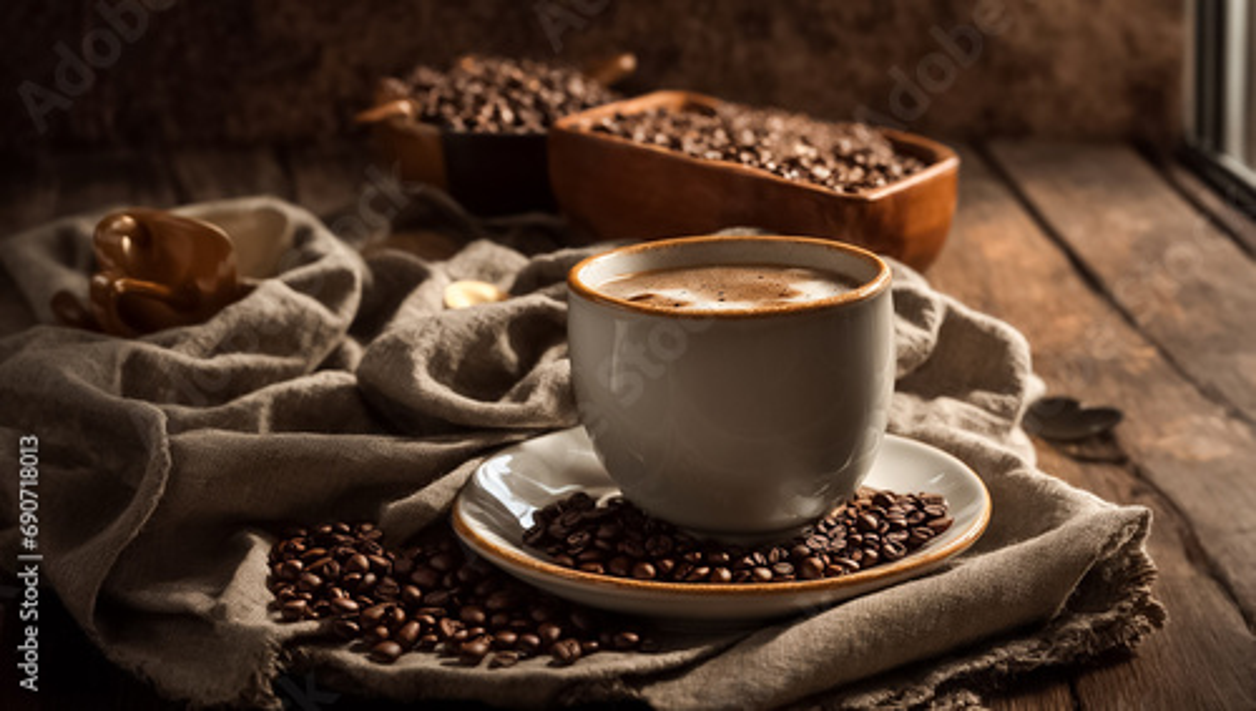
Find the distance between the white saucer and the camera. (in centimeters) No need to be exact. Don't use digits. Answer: Seventy-four centimetres
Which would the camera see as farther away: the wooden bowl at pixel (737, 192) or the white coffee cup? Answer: The wooden bowl
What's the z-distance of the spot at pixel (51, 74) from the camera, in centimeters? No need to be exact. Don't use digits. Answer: One hundred twenty-nine centimetres
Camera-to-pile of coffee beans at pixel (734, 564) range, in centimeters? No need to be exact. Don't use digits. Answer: Sixty-seven centimetres
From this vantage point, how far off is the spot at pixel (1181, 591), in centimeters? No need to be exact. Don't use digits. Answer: Seventy-one centimetres
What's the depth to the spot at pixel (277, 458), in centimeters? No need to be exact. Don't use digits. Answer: Seventy-three centimetres
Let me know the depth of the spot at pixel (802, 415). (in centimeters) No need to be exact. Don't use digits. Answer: Sixty-six centimetres
